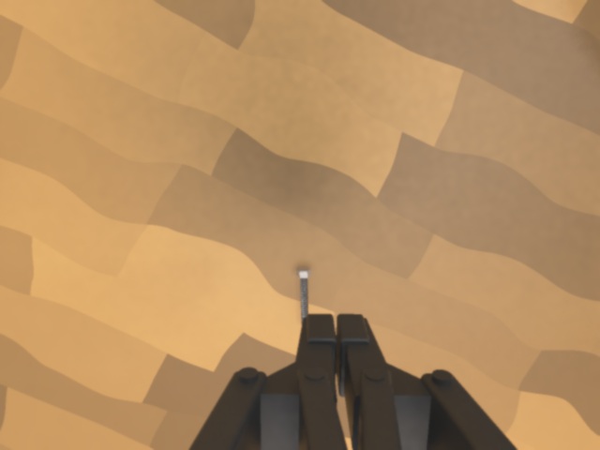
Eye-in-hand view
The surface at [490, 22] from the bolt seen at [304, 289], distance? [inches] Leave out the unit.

5.6

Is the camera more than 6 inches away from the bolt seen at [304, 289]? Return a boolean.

true

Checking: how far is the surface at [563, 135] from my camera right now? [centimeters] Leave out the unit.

21.5

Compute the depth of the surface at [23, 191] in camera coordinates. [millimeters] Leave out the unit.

233

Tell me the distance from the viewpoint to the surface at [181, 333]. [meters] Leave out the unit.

0.253

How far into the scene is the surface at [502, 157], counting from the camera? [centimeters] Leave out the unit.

21.9

